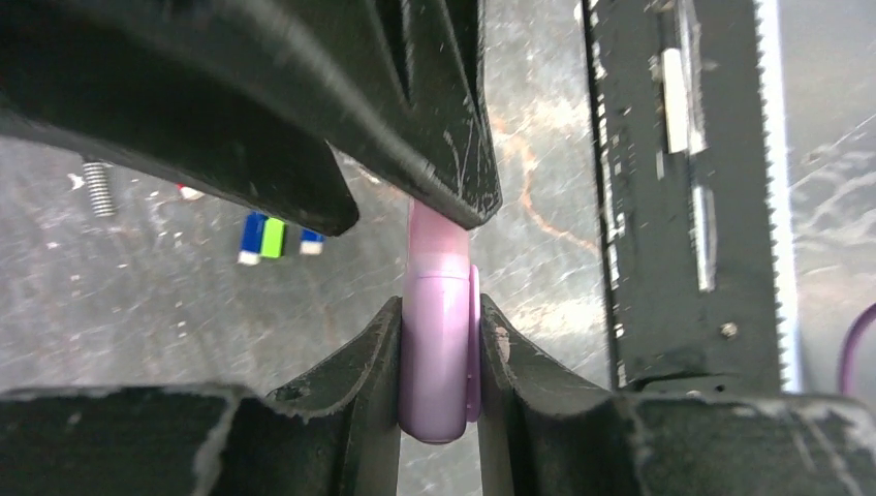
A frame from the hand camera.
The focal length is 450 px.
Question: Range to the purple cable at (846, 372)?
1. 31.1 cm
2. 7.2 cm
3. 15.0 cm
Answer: 1

